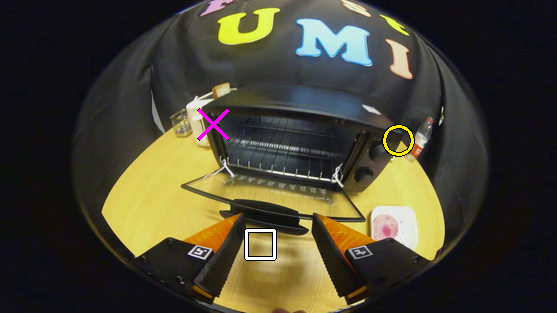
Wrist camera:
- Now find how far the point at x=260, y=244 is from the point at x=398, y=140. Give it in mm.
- 299 mm
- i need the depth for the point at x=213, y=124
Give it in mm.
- 214 mm
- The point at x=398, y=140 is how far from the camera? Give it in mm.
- 163 mm
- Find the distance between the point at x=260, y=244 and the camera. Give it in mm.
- 189 mm
